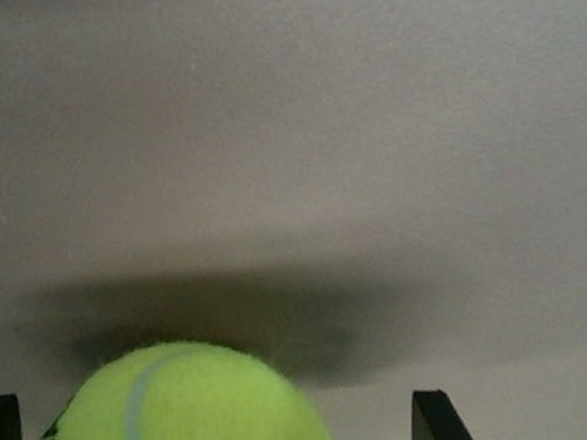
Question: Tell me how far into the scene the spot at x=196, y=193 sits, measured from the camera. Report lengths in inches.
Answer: Approx. 5.4 inches

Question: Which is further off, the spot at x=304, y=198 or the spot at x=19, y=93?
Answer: The spot at x=304, y=198

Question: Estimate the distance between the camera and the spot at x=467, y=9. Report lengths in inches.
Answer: Approx. 4.8 inches

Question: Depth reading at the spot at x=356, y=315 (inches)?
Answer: Approx. 6.4 inches

